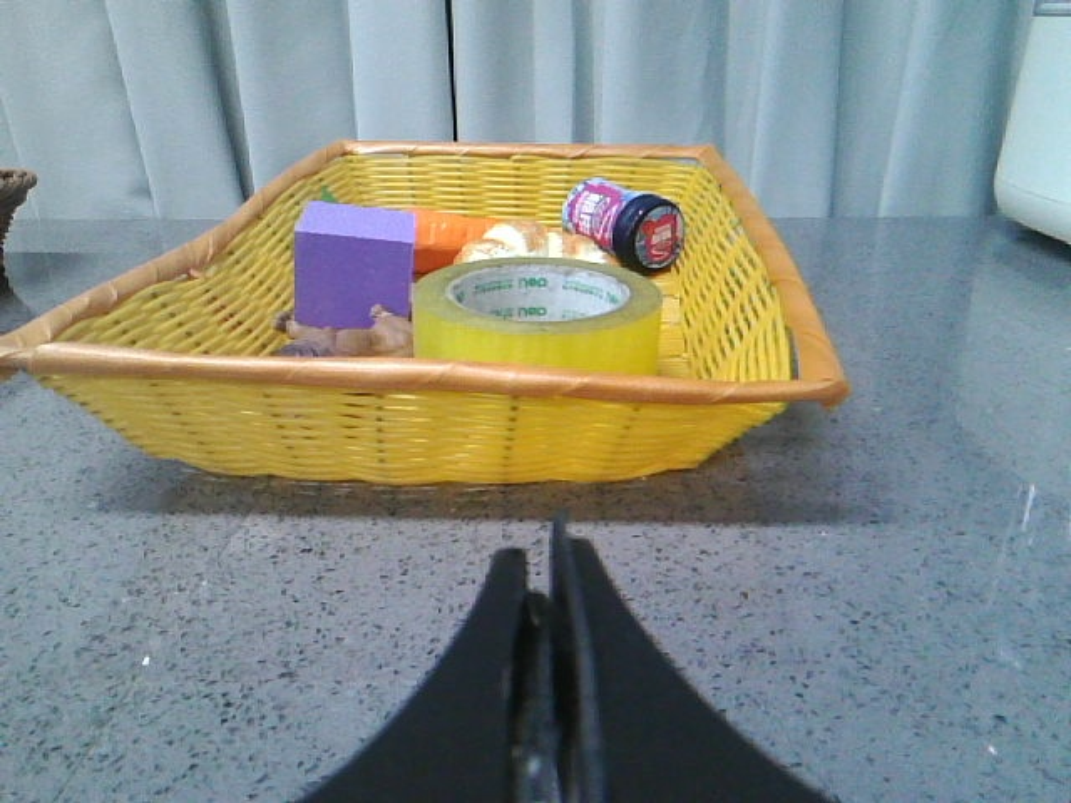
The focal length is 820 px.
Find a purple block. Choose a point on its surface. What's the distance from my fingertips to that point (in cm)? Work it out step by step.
Where the fingertips would meet: pixel (551, 608), depth ≈ 11.7 cm
Purple block: pixel (352, 250), depth ≈ 42.0 cm
Forward = object depth − fingertip depth = 42.0 − 11.7 = 30.3 cm
Right of the fingertips ≈ -9.4 cm
Down from the fingertips ≈ -9.9 cm
Total distance = √(forward² + right² + down²) = √(30.3² + (-9.4)² + (-9.9)²) = 33.2 cm
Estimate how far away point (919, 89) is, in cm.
69.6
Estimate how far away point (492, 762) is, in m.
0.066
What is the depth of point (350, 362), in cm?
27.0
